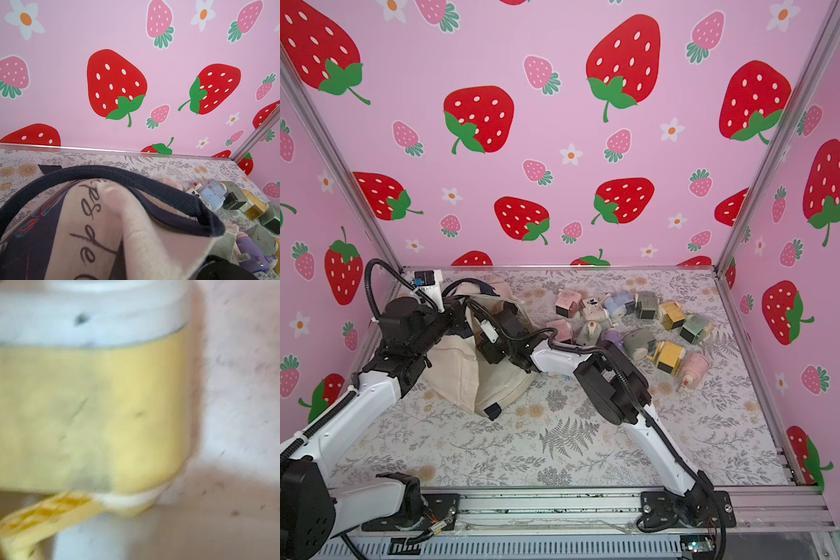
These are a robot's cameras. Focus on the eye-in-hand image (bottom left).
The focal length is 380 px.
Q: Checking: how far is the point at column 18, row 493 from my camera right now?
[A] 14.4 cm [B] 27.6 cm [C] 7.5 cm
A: [A] 14.4 cm
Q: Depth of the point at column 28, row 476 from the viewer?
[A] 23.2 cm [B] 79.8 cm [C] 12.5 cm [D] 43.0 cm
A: [C] 12.5 cm
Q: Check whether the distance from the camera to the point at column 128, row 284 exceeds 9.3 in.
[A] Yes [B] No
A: [B] No
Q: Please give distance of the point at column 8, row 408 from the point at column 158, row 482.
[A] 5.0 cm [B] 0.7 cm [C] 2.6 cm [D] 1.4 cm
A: [A] 5.0 cm
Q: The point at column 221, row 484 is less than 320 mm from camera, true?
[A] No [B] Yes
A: [B] Yes
